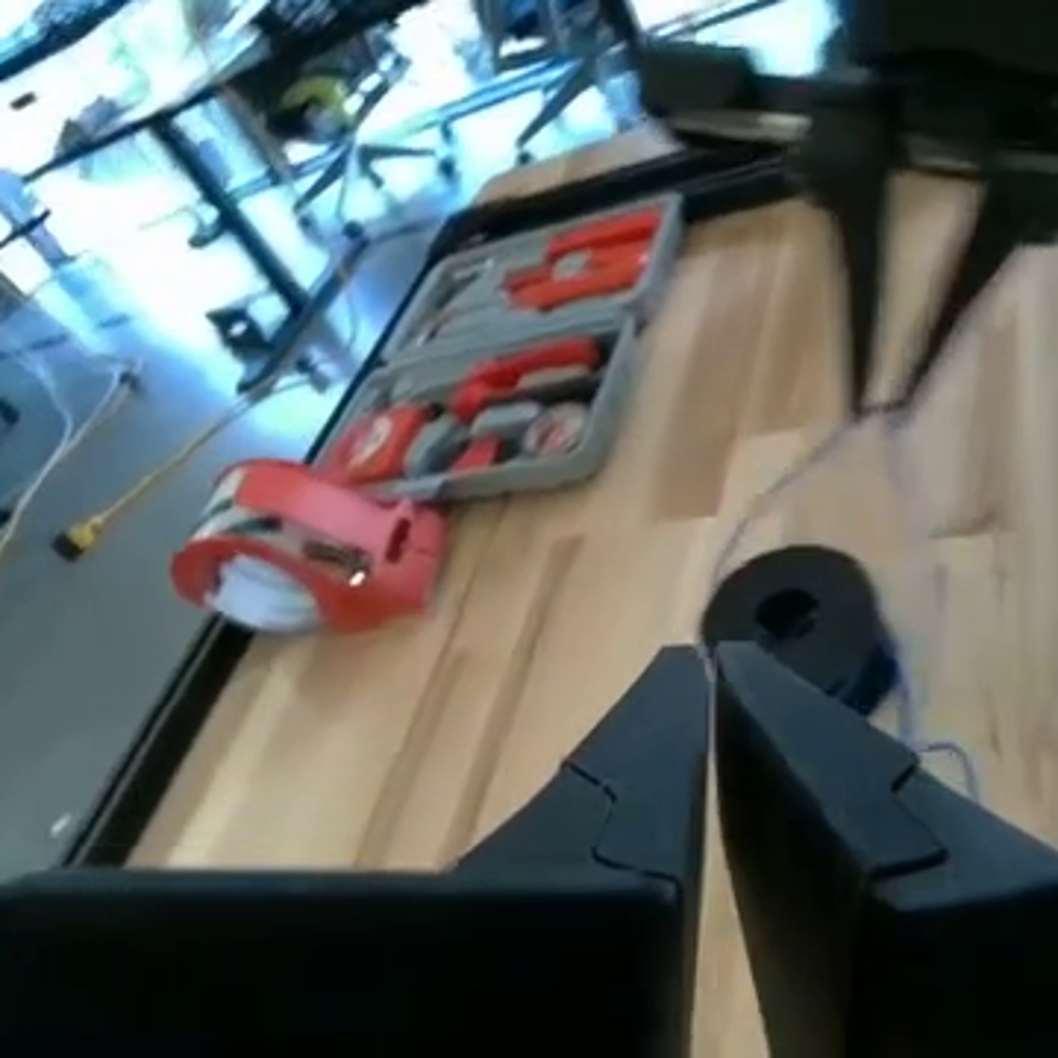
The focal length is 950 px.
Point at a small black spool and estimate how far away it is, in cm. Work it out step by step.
Location: (797, 606)
Opposite edges: (727, 577), (891, 651)
Size in the image = sqrt((891 - 727)**2 + (651 - 577)**2) = 180 px
Physical size ~ 7.2 cm
Distance = focal length * physical size / size in the image = 950 * 7.2 / 180 = 38.0 cm
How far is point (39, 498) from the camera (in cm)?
310.1
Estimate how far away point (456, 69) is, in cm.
340.9
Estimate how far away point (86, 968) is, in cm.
3.6
